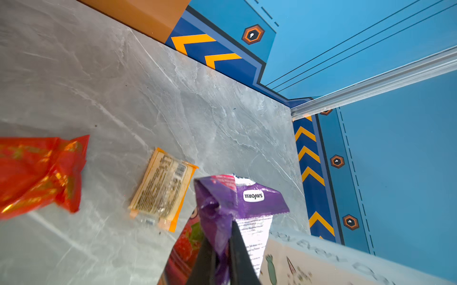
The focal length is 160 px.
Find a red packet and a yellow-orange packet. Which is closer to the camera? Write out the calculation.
Red packet: pixel (39, 173), depth ~ 15.3 cm
Yellow-orange packet: pixel (163, 192), depth ~ 24.1 cm
Depths: 15.3 < 24.1
Closer: red packet
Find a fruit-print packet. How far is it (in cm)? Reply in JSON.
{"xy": [185, 244], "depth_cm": 9.2}
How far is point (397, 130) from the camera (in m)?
0.494
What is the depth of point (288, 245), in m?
0.233
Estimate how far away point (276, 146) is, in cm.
52.4
